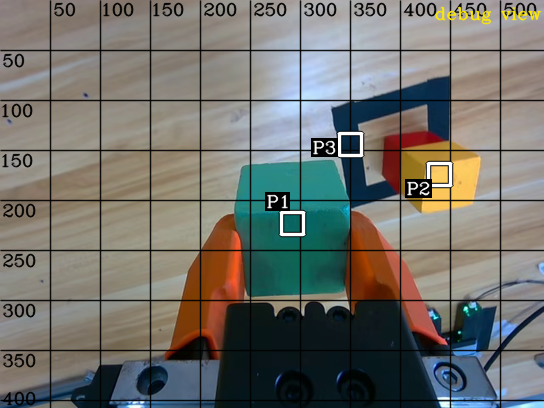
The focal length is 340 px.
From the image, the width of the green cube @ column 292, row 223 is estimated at 4.3 cm.
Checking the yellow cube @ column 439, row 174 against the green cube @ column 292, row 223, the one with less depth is the green cube.
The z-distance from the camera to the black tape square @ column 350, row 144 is 30.2 cm.
